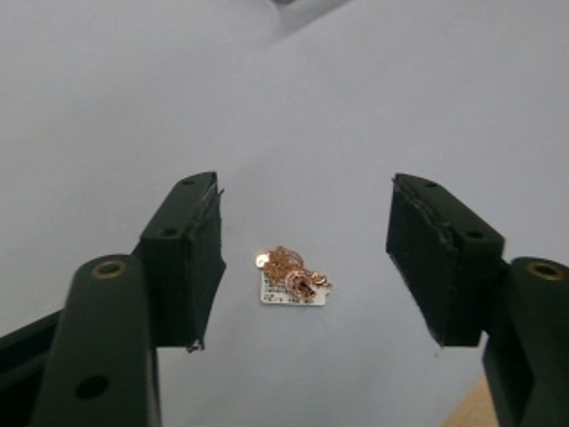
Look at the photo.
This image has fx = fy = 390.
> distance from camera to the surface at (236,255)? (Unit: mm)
185 millimeters
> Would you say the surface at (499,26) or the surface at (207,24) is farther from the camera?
The surface at (499,26)
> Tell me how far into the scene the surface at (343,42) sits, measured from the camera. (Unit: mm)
245 millimeters
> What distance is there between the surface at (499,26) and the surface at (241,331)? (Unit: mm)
270 millimeters
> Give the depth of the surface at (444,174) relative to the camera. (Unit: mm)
221 millimeters
